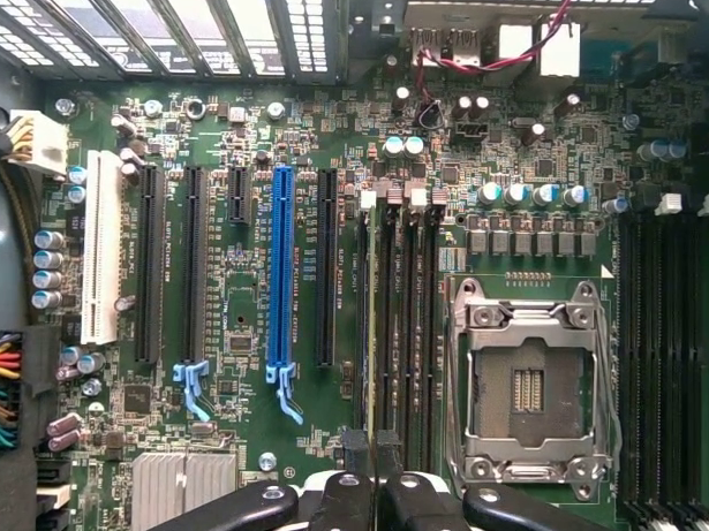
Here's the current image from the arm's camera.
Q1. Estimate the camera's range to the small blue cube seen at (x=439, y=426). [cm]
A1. No small blue cube in view, so I can't say.

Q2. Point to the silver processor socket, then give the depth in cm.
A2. (x=532, y=385), 21.3 centimetres

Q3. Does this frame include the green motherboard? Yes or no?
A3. yes

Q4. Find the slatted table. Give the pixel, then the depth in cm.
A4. This photo doesn't show any slatted table.

